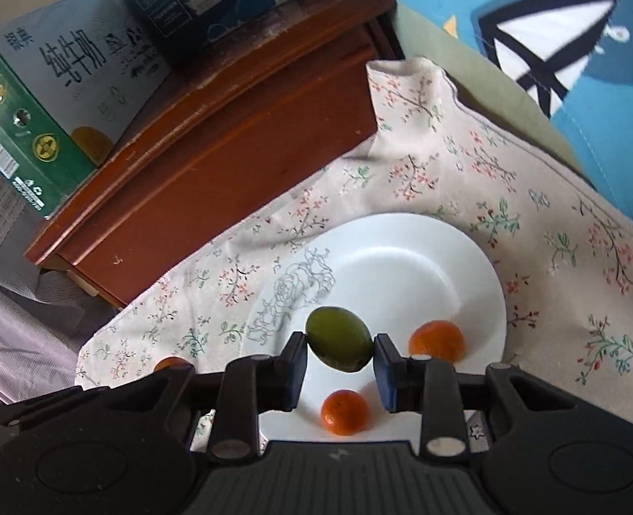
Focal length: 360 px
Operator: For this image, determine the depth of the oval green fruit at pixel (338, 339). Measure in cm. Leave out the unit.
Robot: 14.1
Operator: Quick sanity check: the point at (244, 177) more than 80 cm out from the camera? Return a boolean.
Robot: False
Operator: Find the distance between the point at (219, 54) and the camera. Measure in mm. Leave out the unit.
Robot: 342
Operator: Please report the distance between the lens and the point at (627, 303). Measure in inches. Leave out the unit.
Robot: 5.3
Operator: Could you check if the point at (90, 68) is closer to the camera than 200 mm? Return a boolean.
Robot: False
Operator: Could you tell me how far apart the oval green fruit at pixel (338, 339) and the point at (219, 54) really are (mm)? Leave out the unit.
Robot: 341
